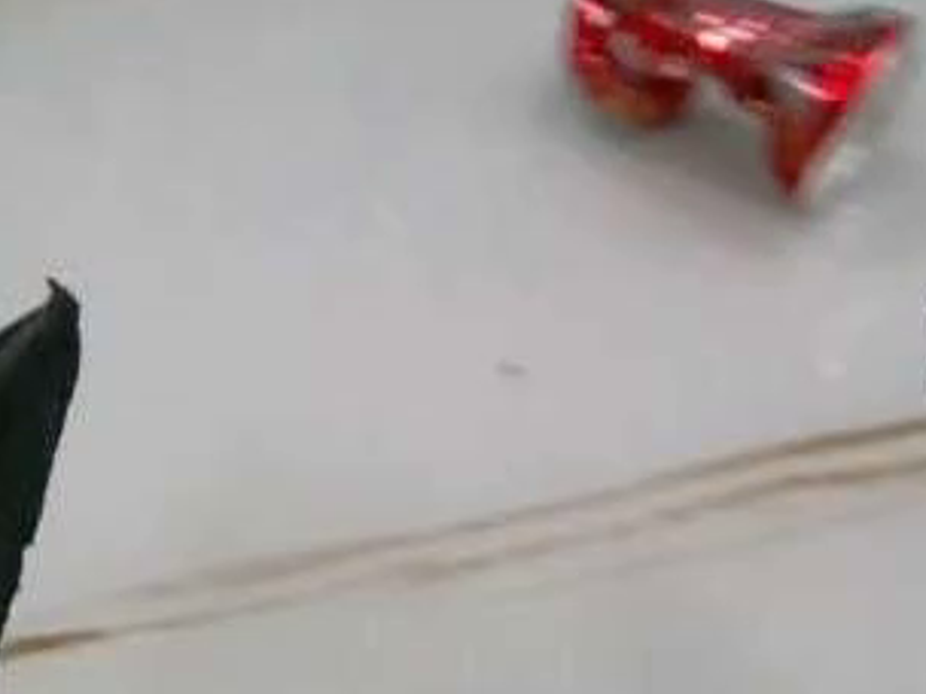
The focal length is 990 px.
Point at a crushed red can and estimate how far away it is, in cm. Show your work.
Pixel: (647, 31)
Edges: (568, 44), (886, 113)
Size in the image = √((886 − 568)² + (113 − 44)²) = 325 px
Real size ≈ 11.5 cm
Depth = focal length × real size ÷ size in the image = 990 × 11.5 ÷ 325 = 35.0 cm
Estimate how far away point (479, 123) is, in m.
0.413
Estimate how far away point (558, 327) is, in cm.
33.4
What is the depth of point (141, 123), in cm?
46.2
